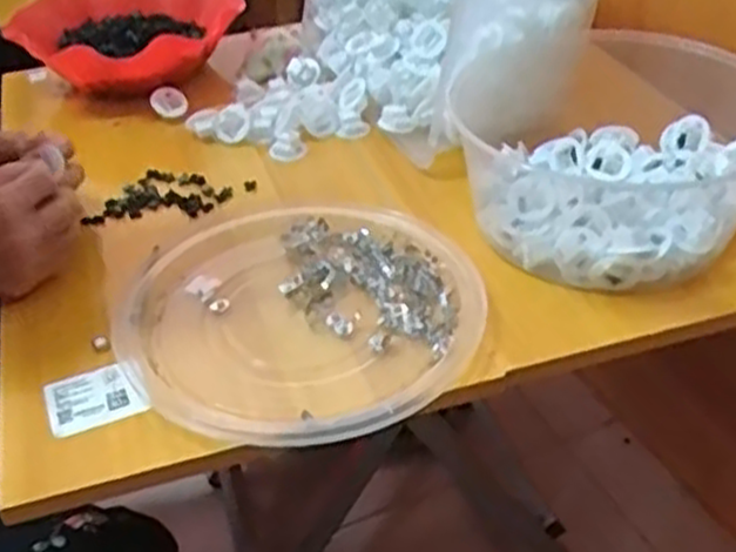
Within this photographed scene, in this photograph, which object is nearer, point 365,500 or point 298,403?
point 298,403

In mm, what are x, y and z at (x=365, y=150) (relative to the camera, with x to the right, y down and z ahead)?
(-2, -111, 784)

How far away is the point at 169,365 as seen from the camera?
55.7 centimetres

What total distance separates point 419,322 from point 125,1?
0.646 metres

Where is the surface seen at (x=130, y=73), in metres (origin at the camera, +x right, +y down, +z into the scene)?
(-0.228, -0.195, 0.844)

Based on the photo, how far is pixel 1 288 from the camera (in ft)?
1.940

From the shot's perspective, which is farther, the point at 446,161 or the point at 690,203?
the point at 446,161

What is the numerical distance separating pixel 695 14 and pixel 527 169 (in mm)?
326

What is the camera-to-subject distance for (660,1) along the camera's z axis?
89.9 centimetres

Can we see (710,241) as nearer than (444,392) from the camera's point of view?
No

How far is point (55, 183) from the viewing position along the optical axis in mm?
635

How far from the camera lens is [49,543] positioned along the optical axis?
0.541m

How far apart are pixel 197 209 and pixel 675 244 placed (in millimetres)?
363

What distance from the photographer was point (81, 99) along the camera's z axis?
2.924 ft

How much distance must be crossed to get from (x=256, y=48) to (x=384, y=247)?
375mm

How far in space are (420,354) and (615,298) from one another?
0.492 ft

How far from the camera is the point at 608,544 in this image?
1.014 metres

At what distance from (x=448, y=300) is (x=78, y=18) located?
62.7cm

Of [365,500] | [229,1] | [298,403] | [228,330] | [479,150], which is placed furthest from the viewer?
[365,500]

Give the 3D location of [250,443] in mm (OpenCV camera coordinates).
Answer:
(-67, 96, 504)

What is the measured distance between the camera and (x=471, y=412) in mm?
1130

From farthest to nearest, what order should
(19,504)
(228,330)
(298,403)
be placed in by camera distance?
1. (228,330)
2. (298,403)
3. (19,504)

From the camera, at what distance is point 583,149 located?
63.9 cm
